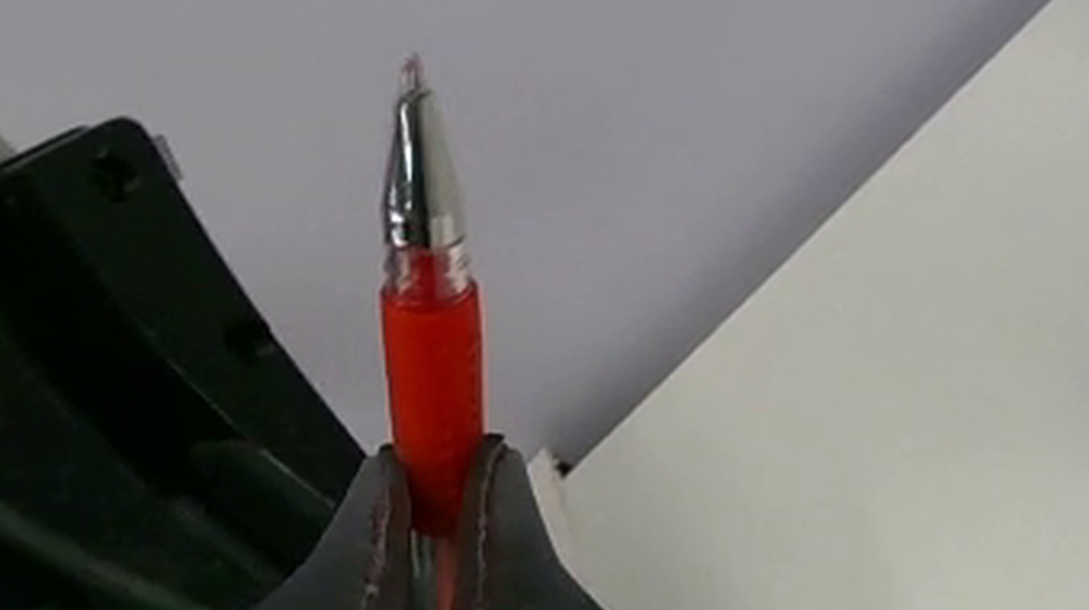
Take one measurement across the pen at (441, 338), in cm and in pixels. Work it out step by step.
Physical size: about 1.0 cm
Endpoints: (383, 343), (479, 336)
Size in the image = sqrt((479 - 383)^2 + (343 - 336)^2) = 96 px
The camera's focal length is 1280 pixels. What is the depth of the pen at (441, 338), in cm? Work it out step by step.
Depth = focal length * physical size / size in the image = 1280 * 1.0 / 96 = 13.3 cm
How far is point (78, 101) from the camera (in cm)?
56.3
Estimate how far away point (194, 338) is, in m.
0.18
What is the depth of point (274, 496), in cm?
17.3
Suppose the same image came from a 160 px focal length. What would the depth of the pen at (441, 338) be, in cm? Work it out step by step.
Depth = focal length * physical size / size in the image = 160 * 1.0 / 96 = 1.7 cm
